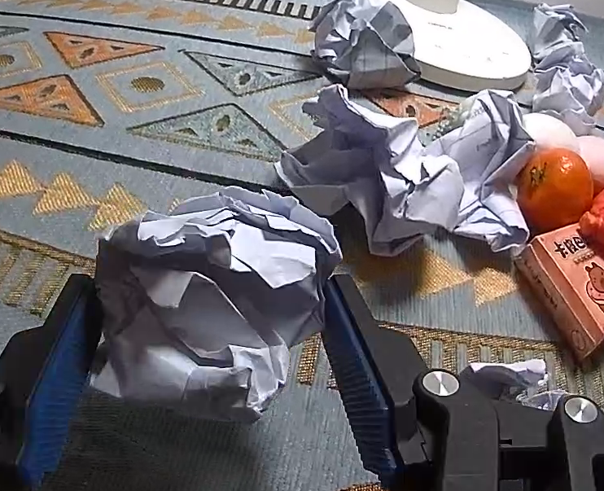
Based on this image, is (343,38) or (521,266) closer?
(521,266)

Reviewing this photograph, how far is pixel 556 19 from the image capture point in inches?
13.84

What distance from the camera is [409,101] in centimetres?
29.2

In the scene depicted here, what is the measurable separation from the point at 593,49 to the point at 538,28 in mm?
114

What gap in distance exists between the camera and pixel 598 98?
275 millimetres

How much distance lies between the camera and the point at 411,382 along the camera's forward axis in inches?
3.44

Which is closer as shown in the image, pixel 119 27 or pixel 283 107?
pixel 283 107

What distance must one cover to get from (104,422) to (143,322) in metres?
0.06

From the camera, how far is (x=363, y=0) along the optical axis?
27.2 cm

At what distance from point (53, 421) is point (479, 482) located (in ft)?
0.23

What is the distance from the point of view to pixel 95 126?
0.743 ft

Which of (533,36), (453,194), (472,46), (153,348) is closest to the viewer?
(153,348)

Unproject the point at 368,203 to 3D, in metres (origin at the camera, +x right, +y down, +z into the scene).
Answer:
(0.025, -0.016, 0.190)

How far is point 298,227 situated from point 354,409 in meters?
0.04

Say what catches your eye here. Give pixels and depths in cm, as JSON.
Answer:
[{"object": "pink box", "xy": [583, 288], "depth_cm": 18.7}, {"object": "crumpled white paper ball", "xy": [212, 296], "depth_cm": 10.0}]

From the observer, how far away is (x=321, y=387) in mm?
164

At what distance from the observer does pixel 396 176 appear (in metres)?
0.18

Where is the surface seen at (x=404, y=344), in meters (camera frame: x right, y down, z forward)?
(0.021, 0.020, 0.098)
